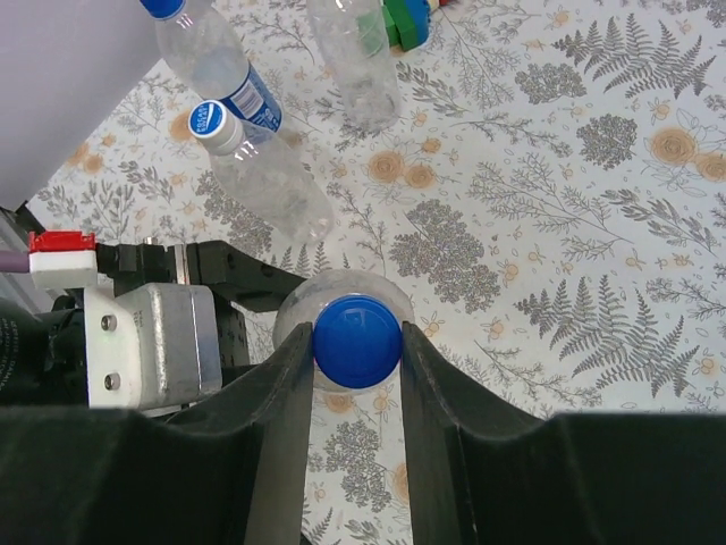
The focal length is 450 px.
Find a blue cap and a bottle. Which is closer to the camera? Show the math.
Blue cap: at (356, 334), depth ≈ 14.3 cm
Bottle: at (255, 167), depth ≈ 34.1 cm
Compare the depths: 14.3 < 34.1
Closer to the camera: blue cap
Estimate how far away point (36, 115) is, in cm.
59.3
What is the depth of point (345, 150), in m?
0.52
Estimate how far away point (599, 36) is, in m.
0.48
